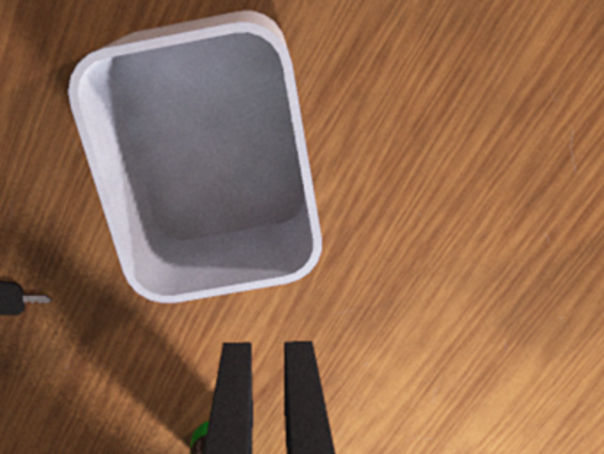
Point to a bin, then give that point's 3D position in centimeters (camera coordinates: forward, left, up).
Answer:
[200,157], at (39.8, 6.6, 4.5)

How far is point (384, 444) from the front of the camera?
0.505 metres

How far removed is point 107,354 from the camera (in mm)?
456

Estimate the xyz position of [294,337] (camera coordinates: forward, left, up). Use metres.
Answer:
(0.459, 0.006, -0.082)

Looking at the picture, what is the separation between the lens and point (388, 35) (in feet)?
1.242

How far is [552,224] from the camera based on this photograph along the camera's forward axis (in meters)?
0.435

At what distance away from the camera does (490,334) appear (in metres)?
0.468

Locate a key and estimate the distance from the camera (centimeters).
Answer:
[9, 298], 42.9 centimeters

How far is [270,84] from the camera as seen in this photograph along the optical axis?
38.3 centimetres

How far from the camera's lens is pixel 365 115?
1.303 feet

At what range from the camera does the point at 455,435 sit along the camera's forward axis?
0.505 metres
